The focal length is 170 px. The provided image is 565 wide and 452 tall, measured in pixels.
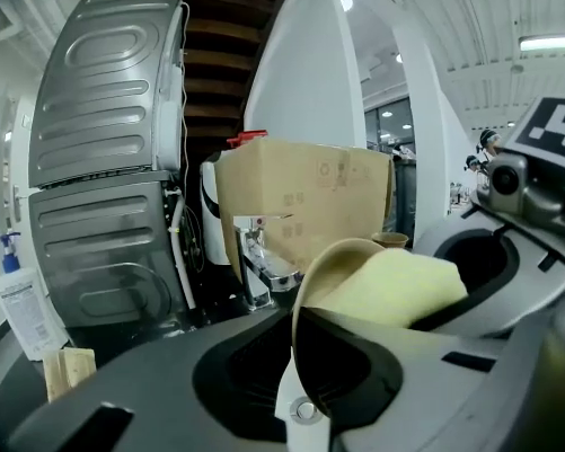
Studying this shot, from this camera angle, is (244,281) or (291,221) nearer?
(244,281)

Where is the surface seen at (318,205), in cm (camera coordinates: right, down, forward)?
(8.9, -5.0, 41.3)

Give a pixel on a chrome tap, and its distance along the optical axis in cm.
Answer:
(262, 264), 22.3 cm

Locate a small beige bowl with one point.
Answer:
(328, 271)

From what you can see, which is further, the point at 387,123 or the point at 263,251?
the point at 387,123

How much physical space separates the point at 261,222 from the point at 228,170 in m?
0.309

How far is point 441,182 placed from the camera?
3.132ft

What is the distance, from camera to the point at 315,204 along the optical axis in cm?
40.6

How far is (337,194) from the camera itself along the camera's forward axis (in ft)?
1.430

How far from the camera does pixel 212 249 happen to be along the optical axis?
3.982ft

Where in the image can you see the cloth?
[396, 286]

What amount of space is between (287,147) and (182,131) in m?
0.714

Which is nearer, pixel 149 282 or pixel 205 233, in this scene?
pixel 149 282

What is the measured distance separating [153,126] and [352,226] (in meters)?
0.675

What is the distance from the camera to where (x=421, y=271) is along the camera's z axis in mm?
68

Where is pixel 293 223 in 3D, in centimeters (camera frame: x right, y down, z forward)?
(2.6, -0.5, 38.9)

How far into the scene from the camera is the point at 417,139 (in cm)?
103.5

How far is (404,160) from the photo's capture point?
48.13 inches

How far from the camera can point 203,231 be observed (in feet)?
4.134
